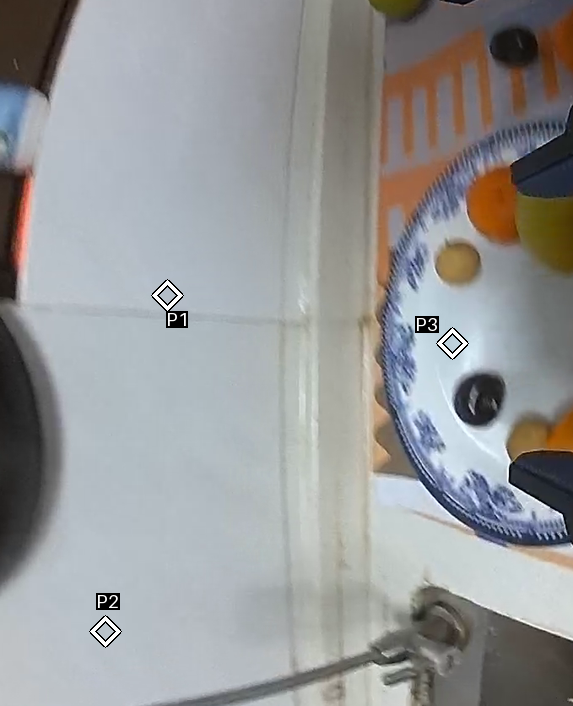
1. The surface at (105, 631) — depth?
Depth: 0.306 m.
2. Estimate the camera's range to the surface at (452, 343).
I'd say 0.296 m.
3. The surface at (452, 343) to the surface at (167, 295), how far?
That's roughly 0.185 m.
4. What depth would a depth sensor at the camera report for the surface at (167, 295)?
The depth is 0.337 m.
